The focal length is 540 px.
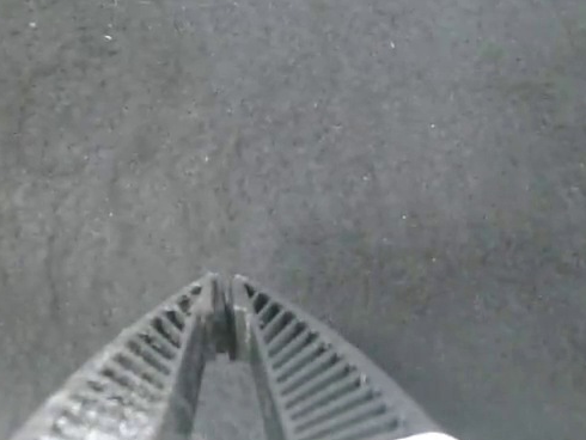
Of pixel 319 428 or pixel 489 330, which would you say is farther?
pixel 489 330

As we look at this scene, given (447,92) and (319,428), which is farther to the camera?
(447,92)

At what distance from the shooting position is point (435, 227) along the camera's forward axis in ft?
0.506

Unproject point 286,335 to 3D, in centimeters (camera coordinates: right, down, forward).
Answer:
(-0.1, 2.3, 10.8)

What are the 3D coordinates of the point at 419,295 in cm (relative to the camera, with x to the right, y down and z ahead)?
(3.4, 2.1, 15.1)

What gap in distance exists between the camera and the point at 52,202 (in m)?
0.162

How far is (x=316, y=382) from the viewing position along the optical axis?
0.315ft

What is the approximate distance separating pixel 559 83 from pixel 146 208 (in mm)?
125

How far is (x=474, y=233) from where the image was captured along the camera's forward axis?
15.3cm

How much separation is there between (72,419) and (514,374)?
111mm

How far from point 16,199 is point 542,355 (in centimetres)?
15.6

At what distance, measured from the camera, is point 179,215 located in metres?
0.159

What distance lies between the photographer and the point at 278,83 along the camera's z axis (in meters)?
0.166

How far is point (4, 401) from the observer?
0.150 meters

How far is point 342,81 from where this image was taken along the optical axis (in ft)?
0.540

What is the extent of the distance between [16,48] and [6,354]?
0.097 metres

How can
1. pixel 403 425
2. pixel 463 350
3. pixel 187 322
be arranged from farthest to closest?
pixel 463 350 → pixel 187 322 → pixel 403 425

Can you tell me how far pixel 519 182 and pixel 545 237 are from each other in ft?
0.054

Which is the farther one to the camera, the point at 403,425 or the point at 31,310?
the point at 31,310

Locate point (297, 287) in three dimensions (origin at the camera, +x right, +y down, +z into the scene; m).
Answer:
(0.001, 0.019, 0.153)

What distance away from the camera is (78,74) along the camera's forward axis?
170mm

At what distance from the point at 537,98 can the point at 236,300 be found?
106 millimetres

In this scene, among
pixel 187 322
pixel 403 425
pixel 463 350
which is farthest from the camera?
pixel 463 350
